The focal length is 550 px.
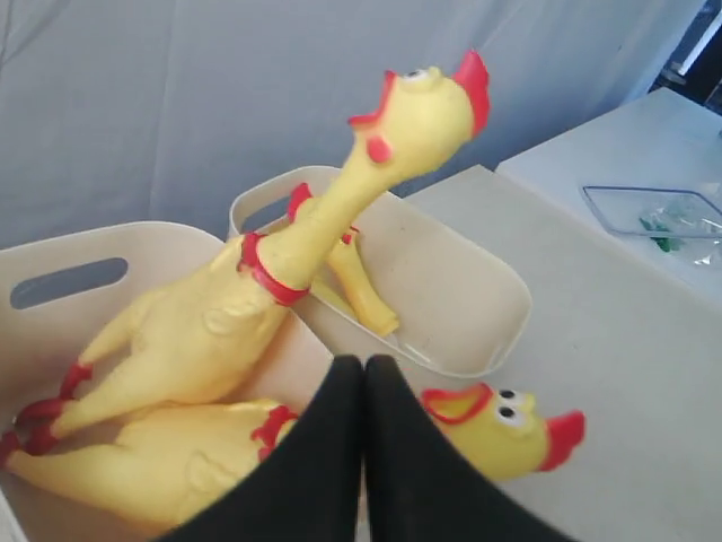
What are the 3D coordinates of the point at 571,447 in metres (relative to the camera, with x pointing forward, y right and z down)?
(0.261, 0.099, 0.094)

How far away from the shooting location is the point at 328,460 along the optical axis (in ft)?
0.253

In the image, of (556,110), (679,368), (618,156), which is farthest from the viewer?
(556,110)

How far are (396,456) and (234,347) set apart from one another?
0.836ft

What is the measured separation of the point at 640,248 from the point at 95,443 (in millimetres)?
846

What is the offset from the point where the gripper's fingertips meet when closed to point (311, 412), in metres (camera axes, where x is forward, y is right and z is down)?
(-0.029, -0.009, -0.005)

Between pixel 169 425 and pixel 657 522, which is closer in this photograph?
pixel 169 425

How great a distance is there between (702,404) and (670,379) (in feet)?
0.135

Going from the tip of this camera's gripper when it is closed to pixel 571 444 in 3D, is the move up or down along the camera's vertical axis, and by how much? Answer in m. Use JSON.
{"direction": "down", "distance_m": 0.060}

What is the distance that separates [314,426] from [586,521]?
19.65 inches

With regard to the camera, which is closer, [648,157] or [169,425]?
[169,425]

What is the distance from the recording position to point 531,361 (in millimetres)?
633

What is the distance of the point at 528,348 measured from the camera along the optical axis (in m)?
0.650

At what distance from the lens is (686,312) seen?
820 mm

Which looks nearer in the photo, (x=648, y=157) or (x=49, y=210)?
(x=49, y=210)

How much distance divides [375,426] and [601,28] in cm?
150.6

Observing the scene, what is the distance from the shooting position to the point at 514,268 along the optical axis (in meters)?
0.782

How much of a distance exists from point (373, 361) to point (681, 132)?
173.3 cm

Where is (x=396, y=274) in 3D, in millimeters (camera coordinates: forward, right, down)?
(560, 37, 30)

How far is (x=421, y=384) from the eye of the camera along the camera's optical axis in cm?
38.1

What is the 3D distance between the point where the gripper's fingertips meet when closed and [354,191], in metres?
0.194

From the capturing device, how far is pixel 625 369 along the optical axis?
67.2 cm

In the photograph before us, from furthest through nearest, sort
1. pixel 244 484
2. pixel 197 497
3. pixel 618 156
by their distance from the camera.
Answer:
pixel 618 156, pixel 197 497, pixel 244 484

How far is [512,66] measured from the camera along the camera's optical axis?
1103 mm

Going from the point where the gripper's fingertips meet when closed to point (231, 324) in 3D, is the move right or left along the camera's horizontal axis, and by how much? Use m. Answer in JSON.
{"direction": "left", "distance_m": 0.073}

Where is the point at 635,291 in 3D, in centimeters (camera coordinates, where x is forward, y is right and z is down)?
(82.5, 40.6, 6.9)

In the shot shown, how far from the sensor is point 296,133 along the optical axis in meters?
0.721
